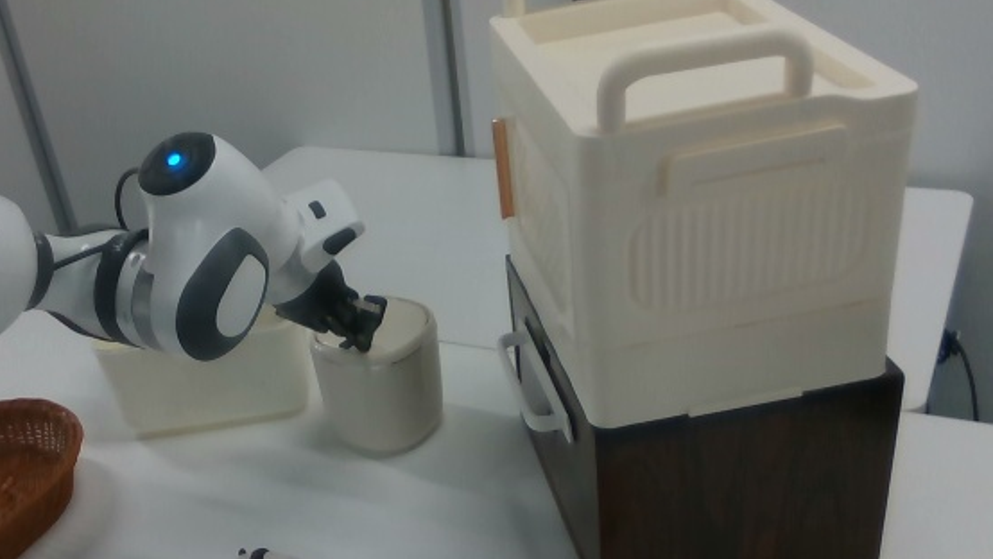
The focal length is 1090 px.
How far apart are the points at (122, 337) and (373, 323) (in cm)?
26.0
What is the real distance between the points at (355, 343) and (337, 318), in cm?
7.7
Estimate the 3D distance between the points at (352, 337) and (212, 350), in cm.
26.3
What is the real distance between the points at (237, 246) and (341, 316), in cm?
21.6
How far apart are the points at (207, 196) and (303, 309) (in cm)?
19.2
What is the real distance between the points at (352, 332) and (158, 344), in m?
0.27
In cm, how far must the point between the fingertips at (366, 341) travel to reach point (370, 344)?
1.7
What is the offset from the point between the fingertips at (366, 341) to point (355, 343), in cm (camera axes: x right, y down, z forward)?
-1.0, 0.3, -2.1
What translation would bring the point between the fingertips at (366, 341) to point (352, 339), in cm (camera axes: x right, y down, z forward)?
-1.4, 0.0, -3.1
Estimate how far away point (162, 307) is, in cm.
86.4
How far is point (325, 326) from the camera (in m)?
1.11
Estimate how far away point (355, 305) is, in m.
1.07
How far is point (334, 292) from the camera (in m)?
1.04
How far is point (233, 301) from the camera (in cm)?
88.4
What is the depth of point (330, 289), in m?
1.03
